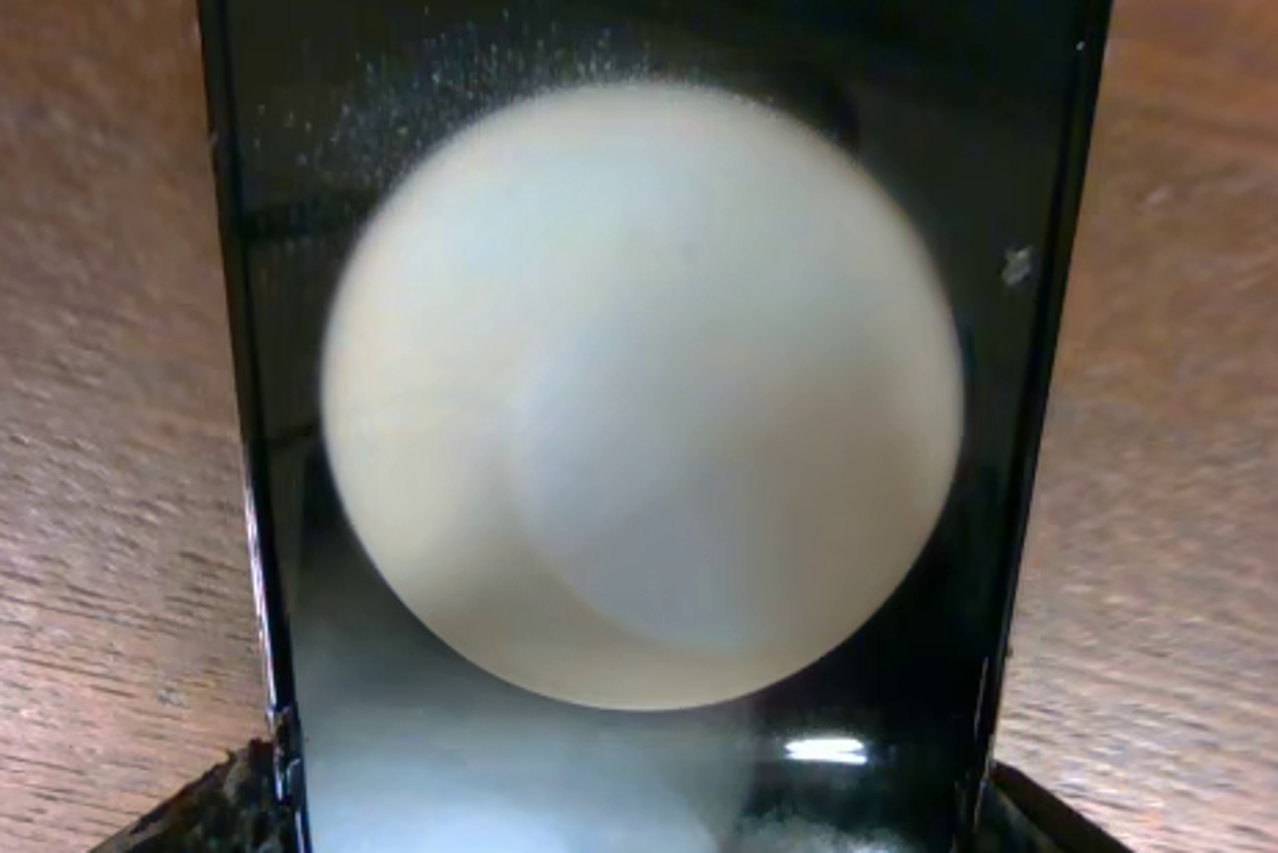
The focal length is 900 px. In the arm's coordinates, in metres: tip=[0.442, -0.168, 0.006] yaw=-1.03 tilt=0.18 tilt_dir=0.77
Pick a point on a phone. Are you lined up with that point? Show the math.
Phone: pixel (713, 846)
Where the gripper would land: (637, 785)
Error right in the image ≈ 0.009 m
Error up in the image ≈ -0.008 m
Image right, in the arm's axes = (cos(yaw), sin(yaw)) = (cos(-1.03), sin(-1.03)) = (0.515, -0.857)
Image up, in the arm's axes = (-sin(yaw), cos(yaw)) = (0.857, 0.515)
Move = error right × image right + error up × image up = 0.009 × (0.515, -0.857) + (-0.008) × (0.857, 0.515) = (-0.002, -0.012) m
Goal = tip + move = (0.442, -0.168) + (-0.002, -0.012) = (0.440, -0.180) m
Length of the move = √((-0.002)² + (-0.012)²) = 0.012 m
Lined up (within 0.02 m)? 0.012 < 0.02, so yes
